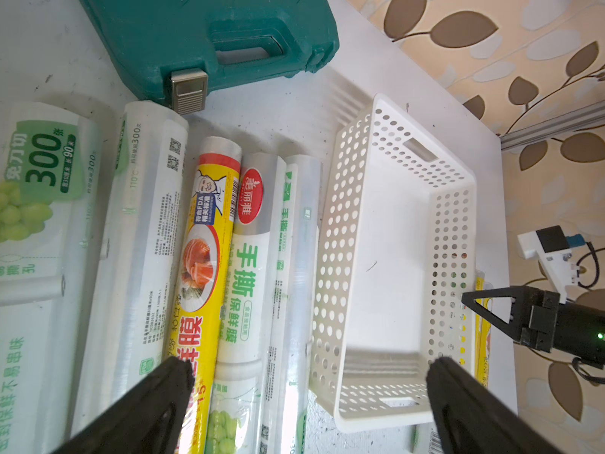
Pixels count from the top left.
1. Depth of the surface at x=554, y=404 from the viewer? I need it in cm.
About 58.5cm.
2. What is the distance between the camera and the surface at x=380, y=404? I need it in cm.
About 29.0cm.
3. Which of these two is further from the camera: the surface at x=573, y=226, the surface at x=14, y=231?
The surface at x=573, y=226.
